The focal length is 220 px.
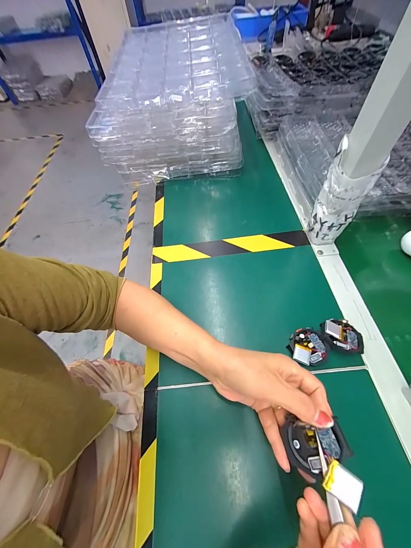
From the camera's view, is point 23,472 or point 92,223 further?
point 92,223

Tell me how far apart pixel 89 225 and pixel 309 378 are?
172.5 centimetres

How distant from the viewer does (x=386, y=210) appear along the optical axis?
416mm

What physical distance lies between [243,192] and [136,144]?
0.894 ft

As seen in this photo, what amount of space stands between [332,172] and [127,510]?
0.615m

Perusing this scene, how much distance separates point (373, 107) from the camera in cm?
23.8

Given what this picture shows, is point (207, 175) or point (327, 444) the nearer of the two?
point (327, 444)

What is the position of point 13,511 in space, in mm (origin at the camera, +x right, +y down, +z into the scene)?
(-141, 175, 159)

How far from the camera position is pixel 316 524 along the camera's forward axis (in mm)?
161

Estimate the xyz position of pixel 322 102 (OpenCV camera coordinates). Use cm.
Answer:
(29.1, -42.5, 53.6)

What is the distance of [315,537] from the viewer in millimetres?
162

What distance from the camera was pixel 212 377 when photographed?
23.1 cm

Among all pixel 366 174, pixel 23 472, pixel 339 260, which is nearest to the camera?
pixel 23 472

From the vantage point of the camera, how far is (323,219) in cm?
35.0

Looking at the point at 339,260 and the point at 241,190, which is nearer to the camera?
the point at 339,260

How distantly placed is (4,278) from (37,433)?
132 mm

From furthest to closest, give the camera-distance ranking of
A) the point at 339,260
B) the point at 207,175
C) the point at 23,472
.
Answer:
the point at 207,175
the point at 339,260
the point at 23,472

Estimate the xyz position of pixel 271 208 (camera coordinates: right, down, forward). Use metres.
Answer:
(0.174, -0.174, 0.573)

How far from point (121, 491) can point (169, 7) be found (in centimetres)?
294.8

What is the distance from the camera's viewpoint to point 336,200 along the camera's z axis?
1.033 feet

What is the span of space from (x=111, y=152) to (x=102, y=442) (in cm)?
55.3

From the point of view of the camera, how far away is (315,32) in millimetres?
1123

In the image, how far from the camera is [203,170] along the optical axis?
519mm
